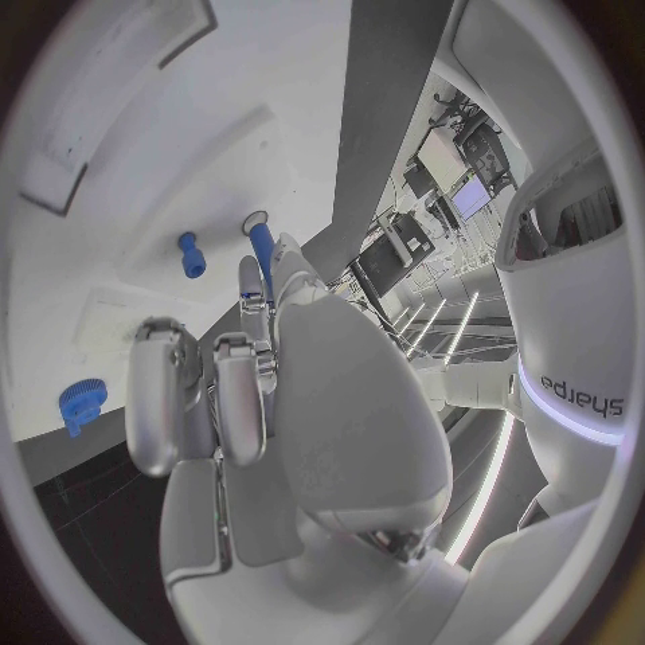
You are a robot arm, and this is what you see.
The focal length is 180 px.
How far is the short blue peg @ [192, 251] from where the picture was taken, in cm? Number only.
9

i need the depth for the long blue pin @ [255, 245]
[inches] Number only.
5

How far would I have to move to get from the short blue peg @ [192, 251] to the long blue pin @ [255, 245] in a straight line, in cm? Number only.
5

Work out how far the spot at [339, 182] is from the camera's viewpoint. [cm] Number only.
17

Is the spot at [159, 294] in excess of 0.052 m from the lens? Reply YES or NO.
YES.

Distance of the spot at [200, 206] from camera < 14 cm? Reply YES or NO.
YES.

